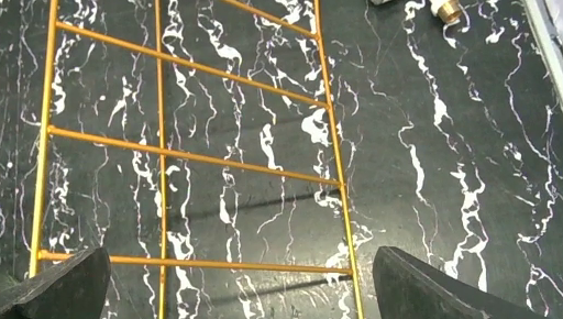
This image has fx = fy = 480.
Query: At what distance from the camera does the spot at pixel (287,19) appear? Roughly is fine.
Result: 561 millimetres
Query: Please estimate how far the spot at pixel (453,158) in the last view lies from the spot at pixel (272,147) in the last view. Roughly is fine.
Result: 181 millimetres
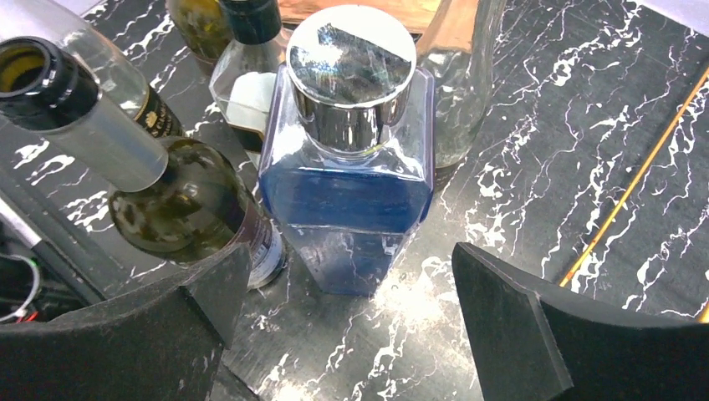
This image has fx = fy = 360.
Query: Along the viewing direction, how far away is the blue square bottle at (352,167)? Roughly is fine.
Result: 115 millimetres
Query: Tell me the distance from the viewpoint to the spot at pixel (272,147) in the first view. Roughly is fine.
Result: 509 millimetres
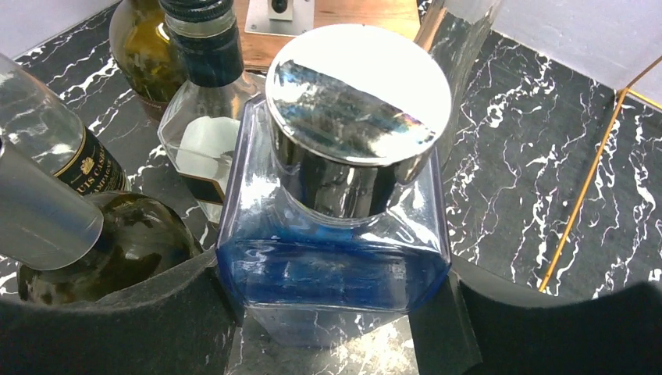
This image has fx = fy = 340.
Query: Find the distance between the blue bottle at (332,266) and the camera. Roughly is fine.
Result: 83 millimetres
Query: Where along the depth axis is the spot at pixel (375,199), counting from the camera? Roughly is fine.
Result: 71 millimetres
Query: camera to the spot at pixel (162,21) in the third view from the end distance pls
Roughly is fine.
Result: 584 millimetres
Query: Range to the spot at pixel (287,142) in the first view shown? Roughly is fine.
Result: 508 millimetres
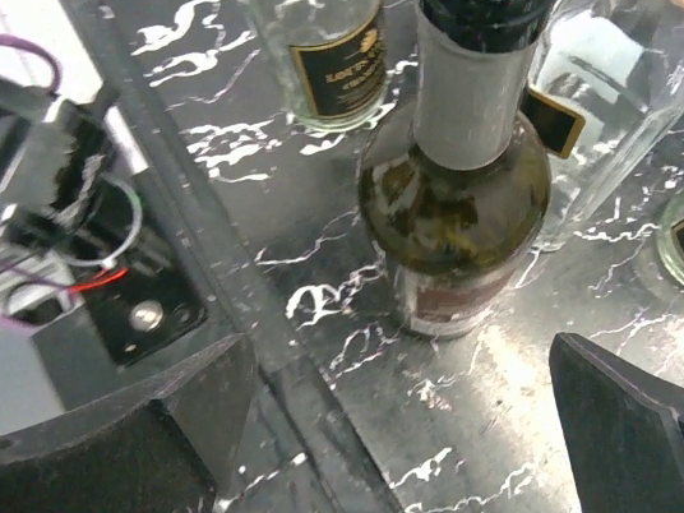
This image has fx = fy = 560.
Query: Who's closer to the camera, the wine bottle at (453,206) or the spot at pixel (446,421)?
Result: the wine bottle at (453,206)
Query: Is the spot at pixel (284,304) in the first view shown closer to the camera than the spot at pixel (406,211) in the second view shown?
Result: no
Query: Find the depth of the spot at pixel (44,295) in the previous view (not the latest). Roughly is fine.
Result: 131 millimetres
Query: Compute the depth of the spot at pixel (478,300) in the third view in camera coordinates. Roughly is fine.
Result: 69 millimetres
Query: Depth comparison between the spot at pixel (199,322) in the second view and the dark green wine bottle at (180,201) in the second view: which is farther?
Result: the dark green wine bottle at (180,201) in the second view
